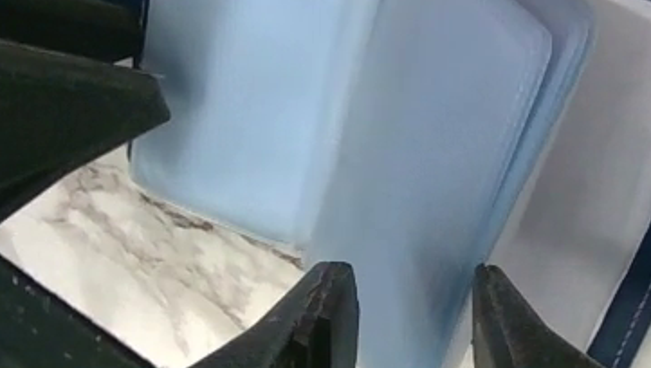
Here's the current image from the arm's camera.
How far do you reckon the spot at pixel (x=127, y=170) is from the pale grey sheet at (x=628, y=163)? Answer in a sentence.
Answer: A straight line from the spot at pixel (x=127, y=170) to the pale grey sheet at (x=628, y=163) would be 0.164 meters long.
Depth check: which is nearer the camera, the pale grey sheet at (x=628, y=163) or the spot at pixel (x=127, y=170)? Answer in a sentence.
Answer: In the depth comparison of the pale grey sheet at (x=628, y=163) and the spot at pixel (x=127, y=170), the closer one is the pale grey sheet at (x=628, y=163).
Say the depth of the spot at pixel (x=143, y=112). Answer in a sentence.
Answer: In camera coordinates, the spot at pixel (x=143, y=112) has a depth of 0.197 meters.
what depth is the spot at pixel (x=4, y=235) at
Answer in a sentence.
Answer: From the lens, the spot at pixel (x=4, y=235) is about 0.320 meters away.
